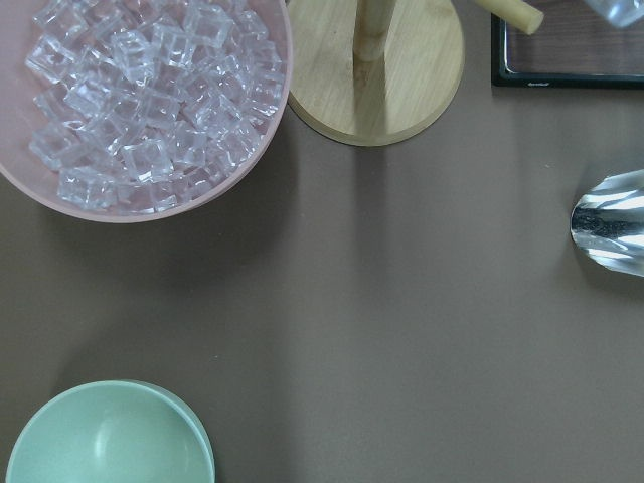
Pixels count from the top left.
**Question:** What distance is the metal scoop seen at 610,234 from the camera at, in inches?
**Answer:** roughly 13.8 inches

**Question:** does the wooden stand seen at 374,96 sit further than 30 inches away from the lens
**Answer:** no

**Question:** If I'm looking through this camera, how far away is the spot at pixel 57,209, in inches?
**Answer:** roughly 10.7 inches

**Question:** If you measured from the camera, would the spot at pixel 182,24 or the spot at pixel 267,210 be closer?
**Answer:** the spot at pixel 182,24

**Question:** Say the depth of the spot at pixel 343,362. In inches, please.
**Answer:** roughly 14.3 inches

